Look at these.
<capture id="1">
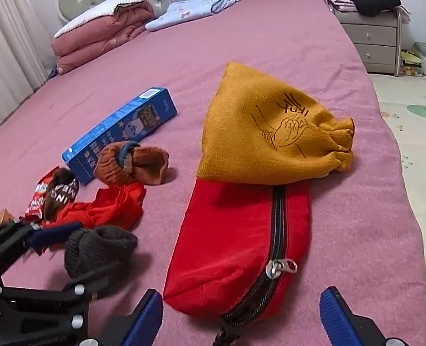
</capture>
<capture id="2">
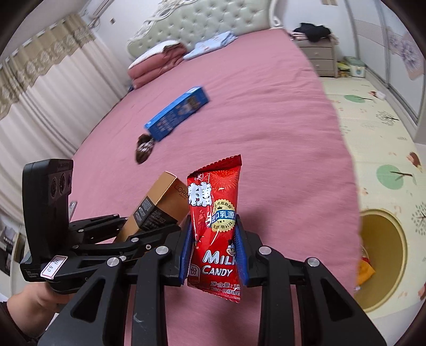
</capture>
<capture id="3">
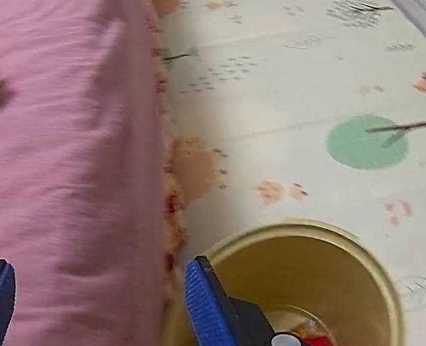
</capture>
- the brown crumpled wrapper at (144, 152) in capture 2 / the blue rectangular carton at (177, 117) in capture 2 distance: 116 mm
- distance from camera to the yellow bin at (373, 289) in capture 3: 468 mm
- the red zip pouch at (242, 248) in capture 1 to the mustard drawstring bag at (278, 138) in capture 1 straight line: 99 mm
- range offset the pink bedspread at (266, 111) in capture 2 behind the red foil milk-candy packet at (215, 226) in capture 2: 174 mm
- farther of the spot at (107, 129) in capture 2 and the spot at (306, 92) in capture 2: the spot at (107, 129) in capture 2
